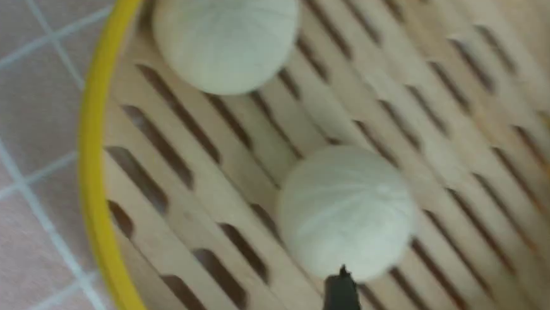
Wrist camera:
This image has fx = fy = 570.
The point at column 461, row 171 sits 24 cm from the camera.
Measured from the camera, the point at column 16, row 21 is 24 cm away.
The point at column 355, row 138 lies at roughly 23 cm from the camera.
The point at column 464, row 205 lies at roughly 24 cm from the camera.
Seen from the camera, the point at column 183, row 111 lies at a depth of 22 cm.
